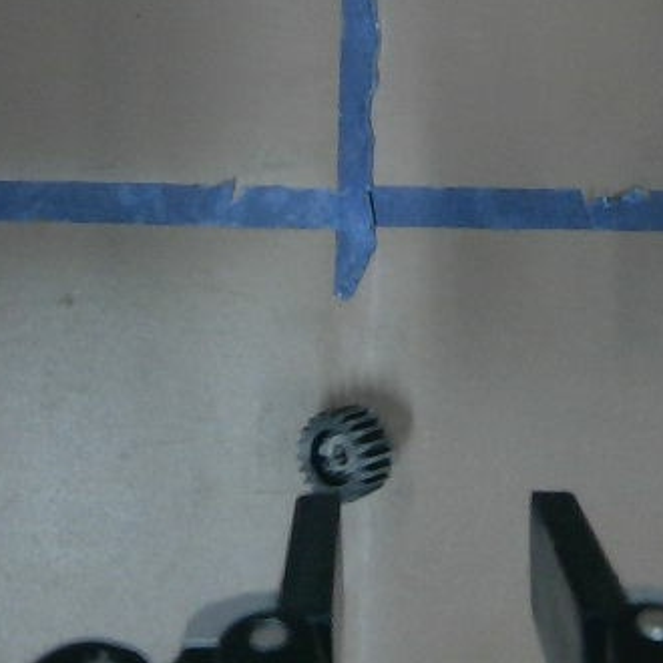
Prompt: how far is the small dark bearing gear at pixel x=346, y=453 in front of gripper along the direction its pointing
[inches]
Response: 2.7in from the fingertips.

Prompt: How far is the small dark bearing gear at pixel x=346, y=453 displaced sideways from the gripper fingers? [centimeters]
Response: Roughly 1.7cm left.

